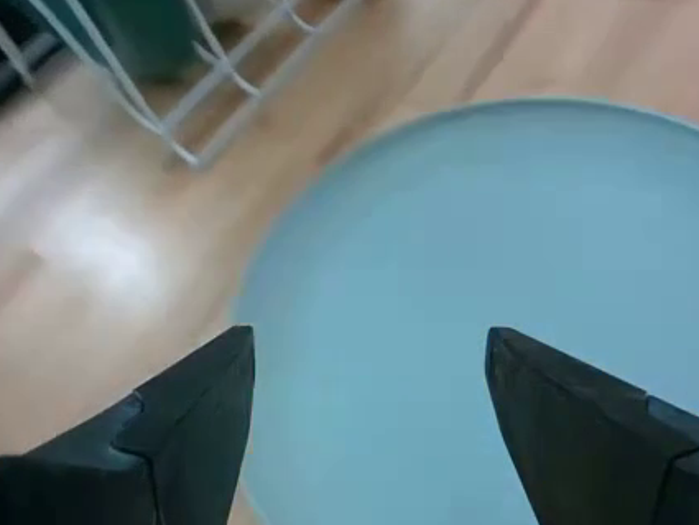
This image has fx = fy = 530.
Find the distance between the pale teal plate at pixel (533, 267) and the camera. (Unit: mm) Just the number. 263
Find the distance between point (652, 333) and the camera. (Unit: mm) Just the number. 234
Find the distance between point (481, 412) and the camera. (Unit: mm) Just the number. 232
Find the distance between point (444, 219) and the camera. (Unit: mm) Just the number. 291
